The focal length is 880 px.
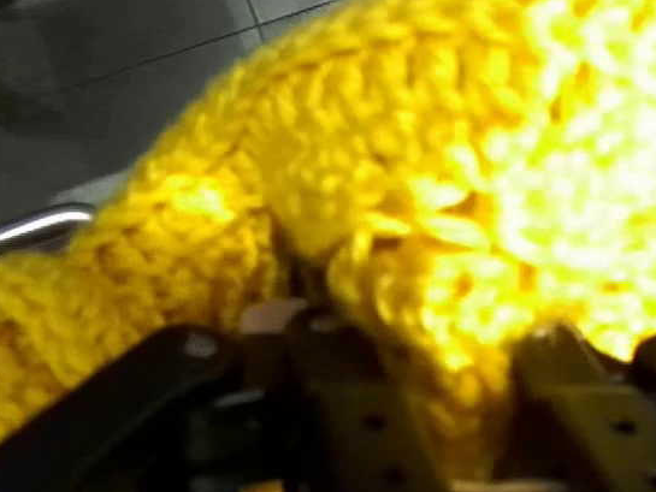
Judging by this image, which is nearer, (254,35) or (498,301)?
(498,301)

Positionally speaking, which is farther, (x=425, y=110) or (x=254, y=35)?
(x=254, y=35)

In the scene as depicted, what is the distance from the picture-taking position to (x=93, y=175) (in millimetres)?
1016

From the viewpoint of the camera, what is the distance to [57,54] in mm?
1010

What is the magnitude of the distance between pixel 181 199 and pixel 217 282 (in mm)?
15

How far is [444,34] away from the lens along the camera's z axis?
0.13 metres

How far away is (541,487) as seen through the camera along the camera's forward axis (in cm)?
10.3

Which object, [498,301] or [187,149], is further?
[187,149]

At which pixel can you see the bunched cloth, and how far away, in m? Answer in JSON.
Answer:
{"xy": [478, 116], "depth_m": 0.127}

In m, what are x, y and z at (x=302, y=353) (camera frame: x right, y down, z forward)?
(-0.004, 0.015, 0.123)

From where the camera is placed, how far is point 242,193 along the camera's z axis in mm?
143

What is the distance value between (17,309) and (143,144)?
3.015 ft

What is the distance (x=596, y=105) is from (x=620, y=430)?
4.9 cm

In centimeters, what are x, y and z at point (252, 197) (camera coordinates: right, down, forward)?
(-1.2, -0.8, 14.3)

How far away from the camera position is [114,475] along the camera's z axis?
0.10 meters

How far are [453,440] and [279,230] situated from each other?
4.2 centimetres

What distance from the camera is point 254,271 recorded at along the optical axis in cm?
14.2

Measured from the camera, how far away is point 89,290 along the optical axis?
0.14 m
